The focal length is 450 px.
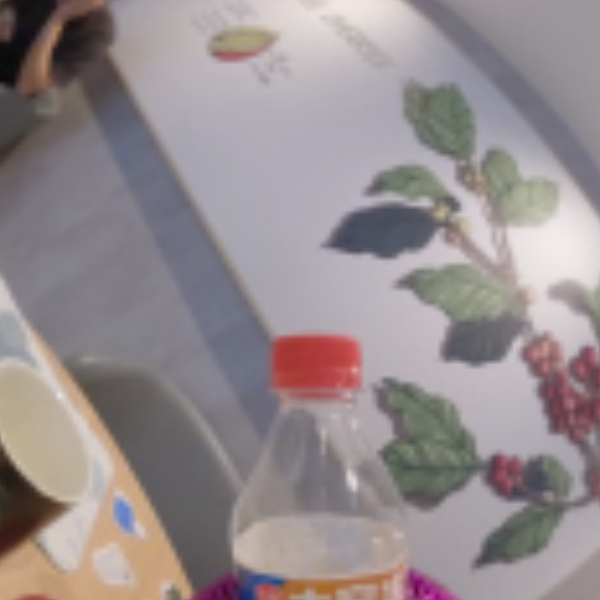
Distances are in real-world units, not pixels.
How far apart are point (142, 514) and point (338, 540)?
1.404 ft

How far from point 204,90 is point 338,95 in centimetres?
46.5

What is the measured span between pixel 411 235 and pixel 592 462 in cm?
89.8

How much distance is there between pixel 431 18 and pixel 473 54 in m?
0.26

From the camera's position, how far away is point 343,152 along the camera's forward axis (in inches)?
54.42

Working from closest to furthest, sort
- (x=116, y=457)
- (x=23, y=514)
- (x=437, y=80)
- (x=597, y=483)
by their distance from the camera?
(x=23, y=514) < (x=116, y=457) < (x=597, y=483) < (x=437, y=80)

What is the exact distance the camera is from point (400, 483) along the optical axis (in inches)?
43.84

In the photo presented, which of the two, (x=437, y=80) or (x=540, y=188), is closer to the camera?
(x=540, y=188)

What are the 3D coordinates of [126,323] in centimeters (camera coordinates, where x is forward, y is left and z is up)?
(125.8, 50.5, -5.0)

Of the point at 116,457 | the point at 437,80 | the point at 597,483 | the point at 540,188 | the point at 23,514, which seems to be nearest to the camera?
the point at 23,514

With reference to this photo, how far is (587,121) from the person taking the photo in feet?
4.58

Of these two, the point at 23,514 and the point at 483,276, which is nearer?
the point at 23,514

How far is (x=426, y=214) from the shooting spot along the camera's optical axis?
1.32 m

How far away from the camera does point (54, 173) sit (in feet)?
4.66

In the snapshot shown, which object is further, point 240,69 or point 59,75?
point 240,69

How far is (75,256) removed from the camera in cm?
132.3

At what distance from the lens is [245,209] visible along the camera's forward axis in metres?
1.33

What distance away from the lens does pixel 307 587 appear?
0.10 m

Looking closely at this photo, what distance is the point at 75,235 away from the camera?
52.91 inches

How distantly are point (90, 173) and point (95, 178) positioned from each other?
3.7 cm

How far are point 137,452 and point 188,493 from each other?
0.15m

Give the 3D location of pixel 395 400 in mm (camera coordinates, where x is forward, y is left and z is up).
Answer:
(1174, -257, -265)

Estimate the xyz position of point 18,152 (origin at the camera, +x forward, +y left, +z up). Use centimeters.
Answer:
(146.5, 110.4, 65.2)
